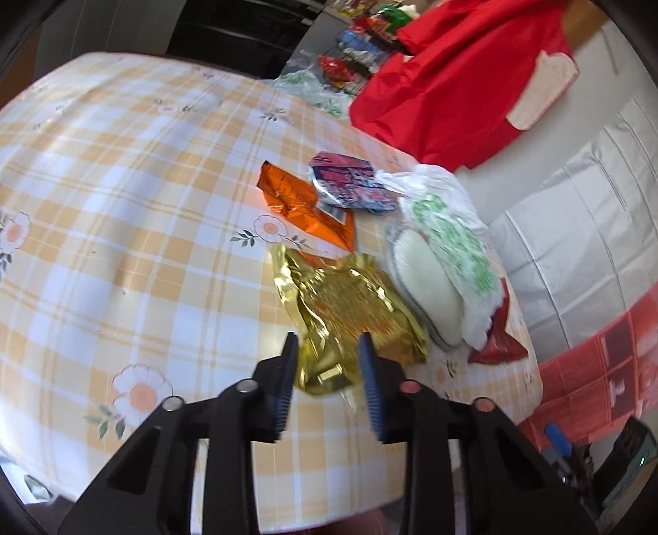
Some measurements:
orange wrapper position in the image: (x=304, y=210)
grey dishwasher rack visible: no
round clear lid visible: no
